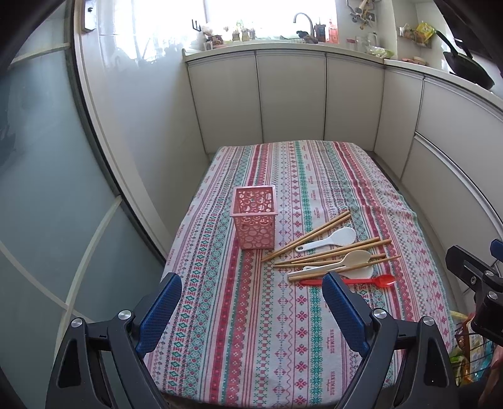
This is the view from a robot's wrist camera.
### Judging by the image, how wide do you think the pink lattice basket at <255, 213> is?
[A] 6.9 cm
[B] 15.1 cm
[A] 6.9 cm

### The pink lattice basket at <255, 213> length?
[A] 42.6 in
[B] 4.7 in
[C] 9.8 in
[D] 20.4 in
[B] 4.7 in

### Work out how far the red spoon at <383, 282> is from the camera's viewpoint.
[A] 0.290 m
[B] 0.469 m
[A] 0.290 m

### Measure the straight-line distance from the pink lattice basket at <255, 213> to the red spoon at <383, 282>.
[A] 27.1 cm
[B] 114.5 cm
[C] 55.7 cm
[A] 27.1 cm

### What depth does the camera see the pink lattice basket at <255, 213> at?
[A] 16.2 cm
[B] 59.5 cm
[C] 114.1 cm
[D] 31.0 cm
[D] 31.0 cm

